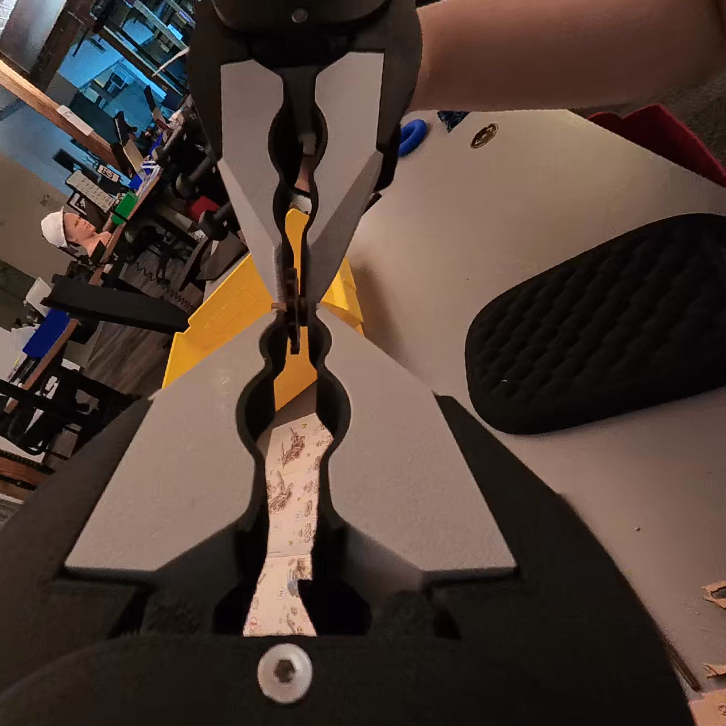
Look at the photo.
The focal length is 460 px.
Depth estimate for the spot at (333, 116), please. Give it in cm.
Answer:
16.8 cm
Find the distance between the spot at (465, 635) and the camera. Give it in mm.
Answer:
61 mm
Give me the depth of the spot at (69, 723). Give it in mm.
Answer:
44 mm
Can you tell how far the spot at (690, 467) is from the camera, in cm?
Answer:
27.2 cm
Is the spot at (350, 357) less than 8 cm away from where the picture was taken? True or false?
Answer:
false
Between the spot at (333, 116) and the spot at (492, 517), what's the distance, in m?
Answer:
0.151 m
